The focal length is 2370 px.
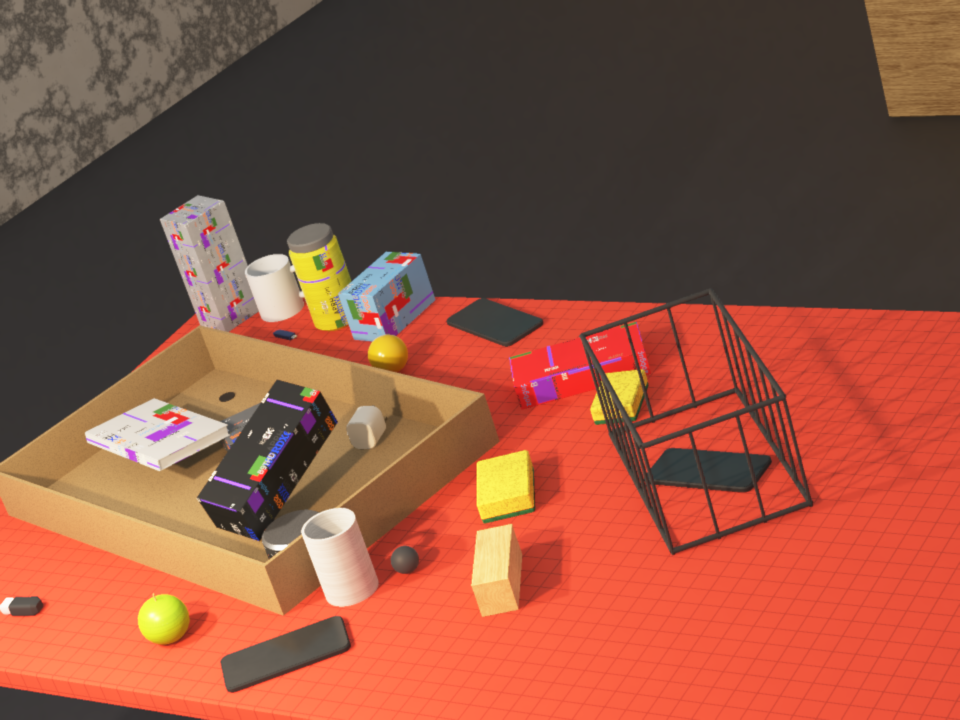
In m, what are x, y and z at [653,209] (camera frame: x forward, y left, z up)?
(5.024, -0.367, 0.319)

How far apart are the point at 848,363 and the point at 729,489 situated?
0.294 m

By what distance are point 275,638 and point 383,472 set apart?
265 millimetres

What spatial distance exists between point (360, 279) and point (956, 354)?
0.919m

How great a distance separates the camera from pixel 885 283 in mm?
4473

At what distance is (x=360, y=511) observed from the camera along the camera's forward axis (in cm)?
295.6

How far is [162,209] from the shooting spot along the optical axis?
5.781 meters

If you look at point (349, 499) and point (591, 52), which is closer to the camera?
point (349, 499)

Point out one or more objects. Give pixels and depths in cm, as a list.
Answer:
- jar [320, 274]: 347.7 cm
- box [267, 459]: 300.5 cm

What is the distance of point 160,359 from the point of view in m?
3.450

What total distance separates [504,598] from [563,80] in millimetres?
3177

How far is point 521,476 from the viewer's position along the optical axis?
296.2 cm

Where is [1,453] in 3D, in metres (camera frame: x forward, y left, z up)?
(4.884, 0.985, -0.192)

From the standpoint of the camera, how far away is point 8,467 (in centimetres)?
329.4

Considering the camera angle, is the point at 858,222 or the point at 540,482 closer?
the point at 540,482

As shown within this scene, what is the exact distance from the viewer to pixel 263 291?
358.8 centimetres

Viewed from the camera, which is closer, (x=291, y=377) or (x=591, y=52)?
(x=291, y=377)

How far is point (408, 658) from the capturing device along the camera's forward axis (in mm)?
2742
